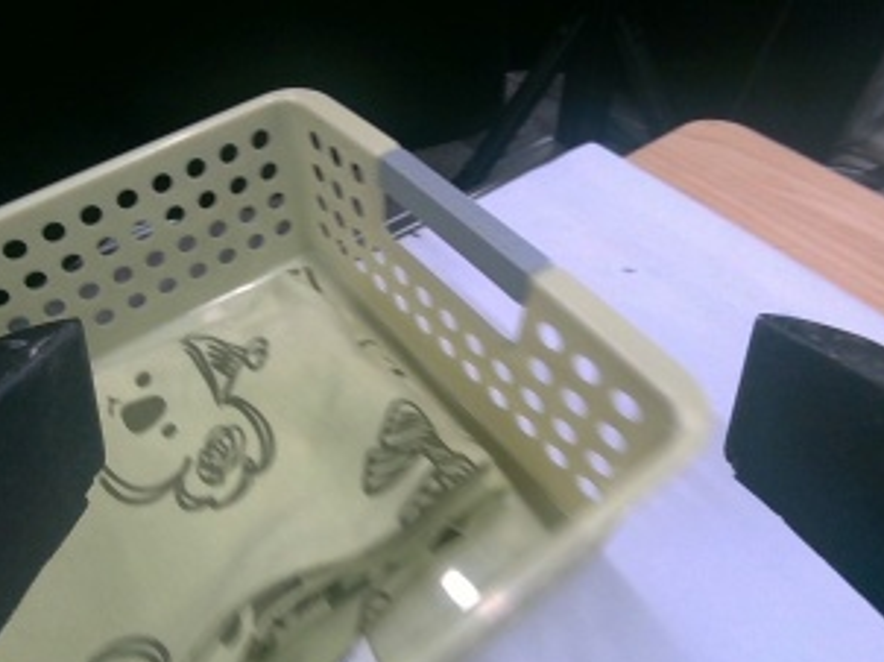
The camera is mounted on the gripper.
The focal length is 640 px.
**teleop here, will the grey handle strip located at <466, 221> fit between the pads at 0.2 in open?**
No

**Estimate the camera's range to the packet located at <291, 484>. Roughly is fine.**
The packet located at <291, 484> sits about 20 cm away.

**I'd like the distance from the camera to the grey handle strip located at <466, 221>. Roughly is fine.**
It's 21 cm away.

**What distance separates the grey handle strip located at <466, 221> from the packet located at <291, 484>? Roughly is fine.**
Somewhere around 10 cm.

